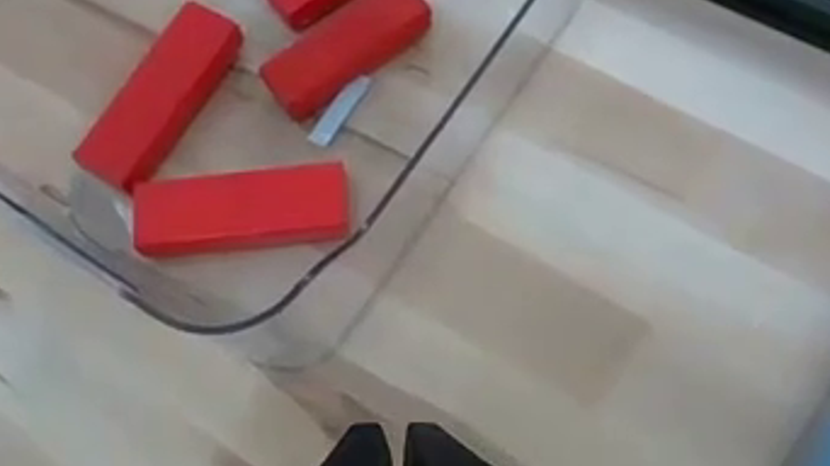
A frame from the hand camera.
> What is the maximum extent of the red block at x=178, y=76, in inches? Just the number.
3.6
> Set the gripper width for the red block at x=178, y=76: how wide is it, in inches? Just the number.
1.3
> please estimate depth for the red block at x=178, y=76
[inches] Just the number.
13.6
